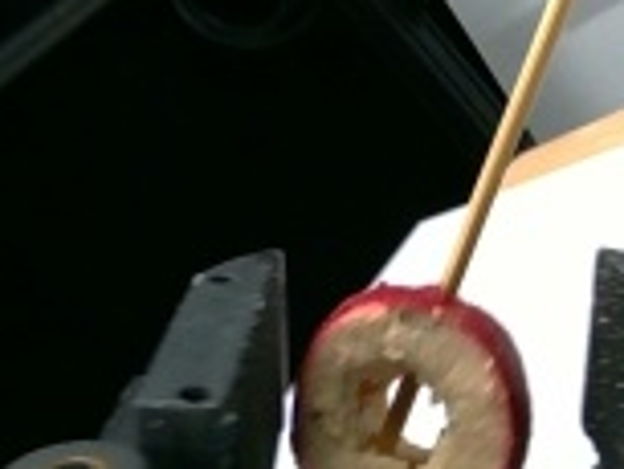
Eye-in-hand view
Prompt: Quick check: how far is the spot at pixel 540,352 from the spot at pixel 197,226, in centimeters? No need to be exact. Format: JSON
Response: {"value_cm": 110}

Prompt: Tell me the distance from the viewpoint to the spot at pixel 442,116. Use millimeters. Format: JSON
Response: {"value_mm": 1562}

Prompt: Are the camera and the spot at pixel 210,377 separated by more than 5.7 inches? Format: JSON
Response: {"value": false}

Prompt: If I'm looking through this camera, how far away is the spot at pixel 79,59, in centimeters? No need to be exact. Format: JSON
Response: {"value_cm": 137}

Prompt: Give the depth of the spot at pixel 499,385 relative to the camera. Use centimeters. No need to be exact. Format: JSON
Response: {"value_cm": 9}

